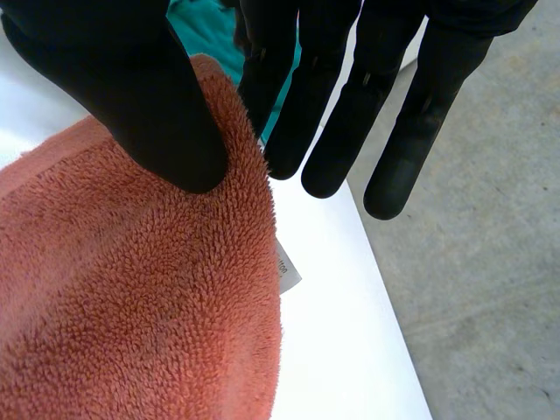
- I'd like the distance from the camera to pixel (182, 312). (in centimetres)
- 8.9 centimetres
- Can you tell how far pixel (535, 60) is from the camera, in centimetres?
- 64.0 centimetres
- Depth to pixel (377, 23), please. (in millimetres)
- 106 millimetres
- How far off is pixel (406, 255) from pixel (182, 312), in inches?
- 26.0 inches
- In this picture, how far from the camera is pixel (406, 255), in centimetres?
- 68.2 centimetres
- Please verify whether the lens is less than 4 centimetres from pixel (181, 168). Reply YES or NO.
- NO
